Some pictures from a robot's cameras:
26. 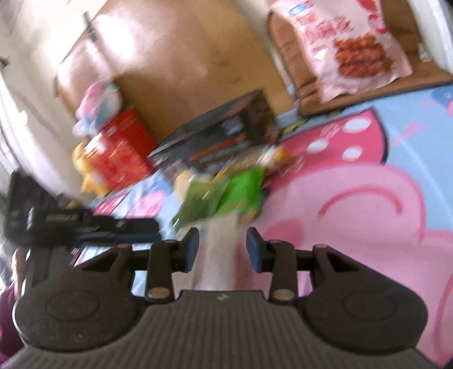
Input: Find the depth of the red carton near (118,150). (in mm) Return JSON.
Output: {"result_mm": 553}
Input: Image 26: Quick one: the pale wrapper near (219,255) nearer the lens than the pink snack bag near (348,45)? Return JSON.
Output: {"result": true}
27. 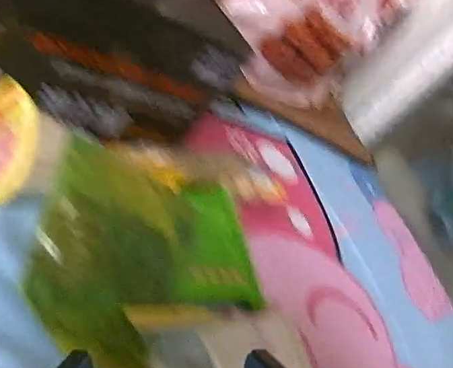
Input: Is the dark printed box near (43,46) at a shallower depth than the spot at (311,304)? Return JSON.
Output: {"result": true}
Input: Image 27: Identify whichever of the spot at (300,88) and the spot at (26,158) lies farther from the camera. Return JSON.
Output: {"result": "spot at (300,88)"}
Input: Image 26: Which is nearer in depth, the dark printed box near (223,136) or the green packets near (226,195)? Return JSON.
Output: {"result": "green packets"}
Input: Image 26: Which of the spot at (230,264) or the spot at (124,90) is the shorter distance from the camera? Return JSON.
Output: {"result": "spot at (230,264)"}
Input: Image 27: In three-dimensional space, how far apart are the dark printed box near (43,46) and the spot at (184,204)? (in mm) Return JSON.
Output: {"result_mm": 96}
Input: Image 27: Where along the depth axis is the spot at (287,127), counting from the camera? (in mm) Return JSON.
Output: {"result_mm": 487}
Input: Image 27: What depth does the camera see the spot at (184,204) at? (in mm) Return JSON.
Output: {"result_mm": 226}
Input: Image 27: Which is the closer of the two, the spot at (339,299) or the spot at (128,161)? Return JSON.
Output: {"result": "spot at (128,161)"}
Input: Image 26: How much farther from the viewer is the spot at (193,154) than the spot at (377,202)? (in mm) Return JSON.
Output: {"result_mm": 186}
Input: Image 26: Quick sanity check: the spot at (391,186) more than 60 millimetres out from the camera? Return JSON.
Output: {"result": true}
